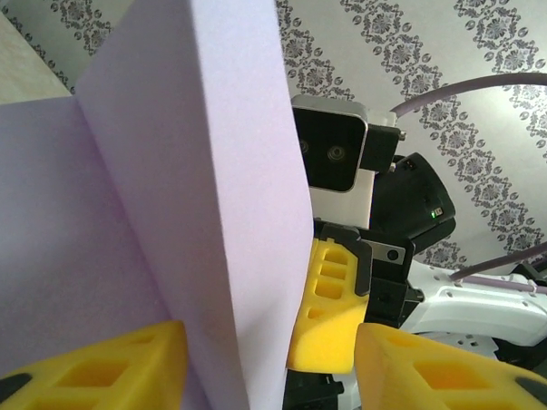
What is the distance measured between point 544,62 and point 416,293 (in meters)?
0.525

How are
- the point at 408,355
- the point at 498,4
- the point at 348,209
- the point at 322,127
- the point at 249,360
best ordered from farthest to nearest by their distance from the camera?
the point at 498,4
the point at 348,209
the point at 322,127
the point at 249,360
the point at 408,355

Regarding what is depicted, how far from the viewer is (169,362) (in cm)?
7.9

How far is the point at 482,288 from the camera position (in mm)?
356

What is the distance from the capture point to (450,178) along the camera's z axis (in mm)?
661

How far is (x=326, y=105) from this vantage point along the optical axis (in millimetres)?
176

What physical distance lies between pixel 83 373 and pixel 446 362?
7.3 cm

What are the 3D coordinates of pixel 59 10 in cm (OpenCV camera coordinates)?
(-39.0, -35.4, 64.1)

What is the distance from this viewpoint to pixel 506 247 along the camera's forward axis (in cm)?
68.7

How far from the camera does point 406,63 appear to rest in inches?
24.02

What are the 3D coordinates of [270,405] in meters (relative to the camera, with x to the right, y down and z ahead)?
(-0.001, 0.062, 0.109)

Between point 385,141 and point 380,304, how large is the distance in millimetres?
87

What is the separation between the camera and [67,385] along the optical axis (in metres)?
0.065

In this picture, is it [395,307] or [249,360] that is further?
[395,307]

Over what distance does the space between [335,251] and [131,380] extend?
0.116m

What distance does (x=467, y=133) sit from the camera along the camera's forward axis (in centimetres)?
63.6

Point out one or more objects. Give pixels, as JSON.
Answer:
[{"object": "paper plane", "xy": [202, 190]}]

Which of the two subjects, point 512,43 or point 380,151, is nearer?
point 380,151
